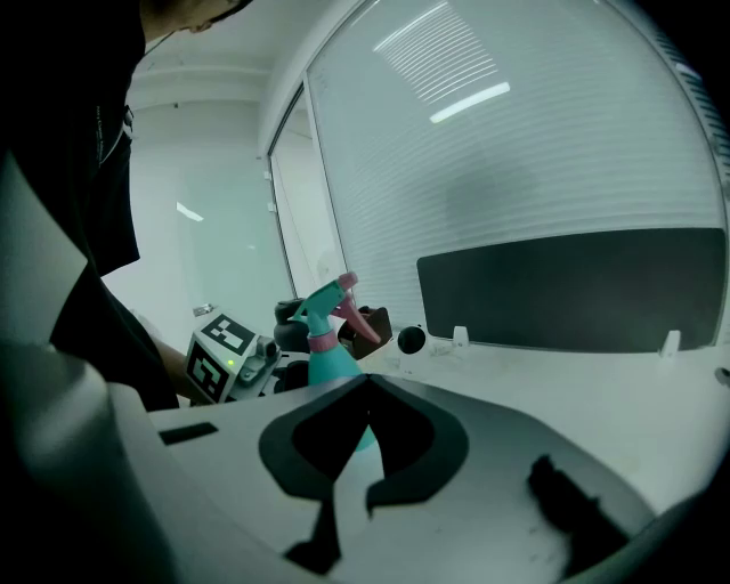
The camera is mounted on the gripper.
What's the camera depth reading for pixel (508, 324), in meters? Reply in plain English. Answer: The depth is 0.33 m.
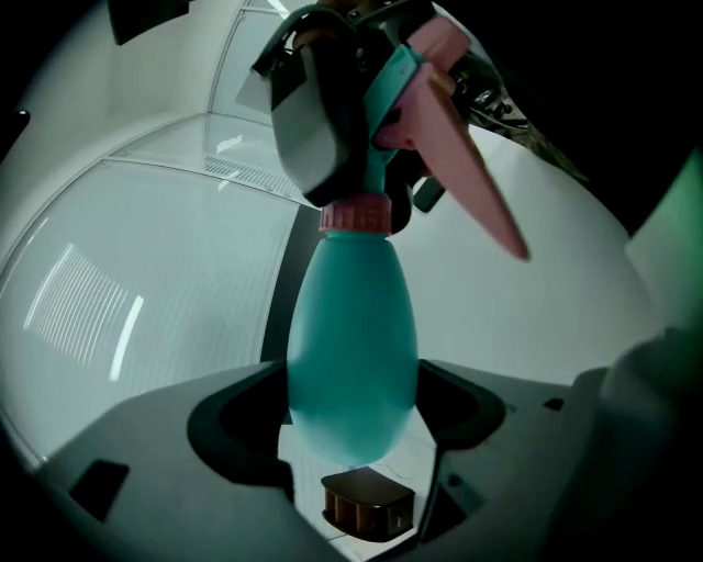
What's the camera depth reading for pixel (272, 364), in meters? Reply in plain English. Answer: The depth is 0.07 m.
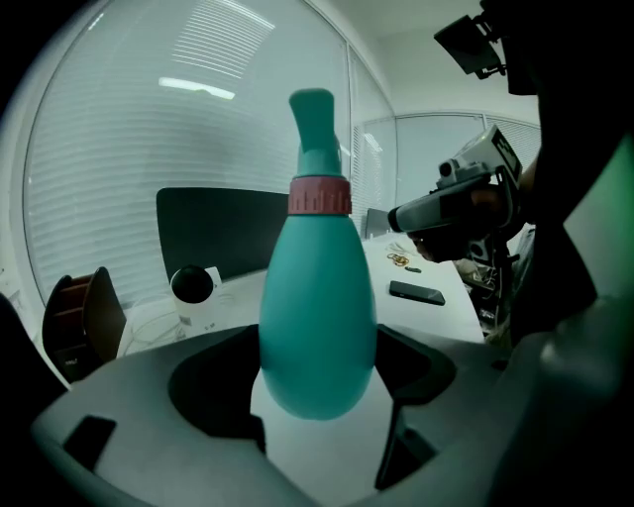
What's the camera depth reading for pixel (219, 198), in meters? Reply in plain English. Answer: The depth is 0.32 m.
